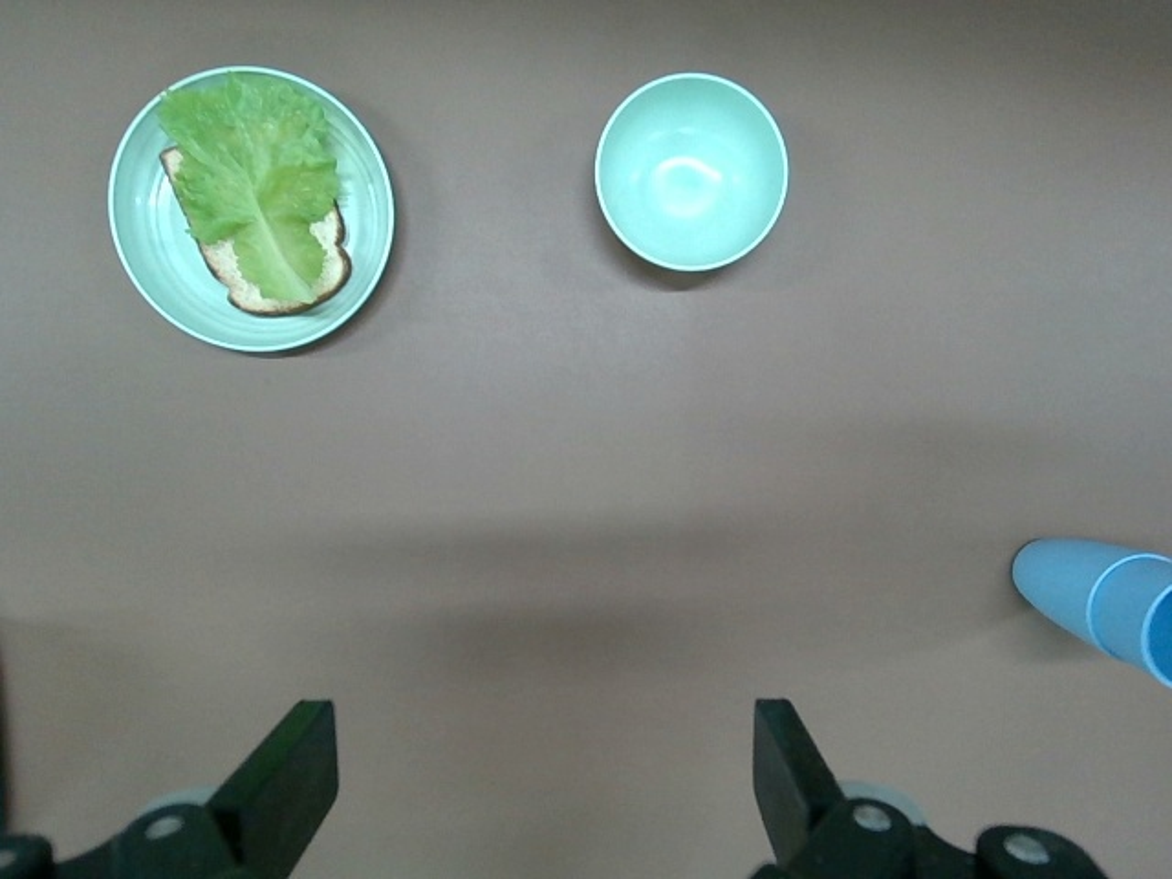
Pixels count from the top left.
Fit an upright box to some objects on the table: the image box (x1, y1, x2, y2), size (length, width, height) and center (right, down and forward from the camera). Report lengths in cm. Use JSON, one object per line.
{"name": "mint green plate", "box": [108, 66, 394, 352], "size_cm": [19.6, 19.5, 2.1], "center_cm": [-23.9, -16.4, 51.7]}
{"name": "mint green bowl", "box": [595, 73, 787, 271], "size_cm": [13.2, 12.7, 4.5], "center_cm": [7.3, -19.0, 51.7]}

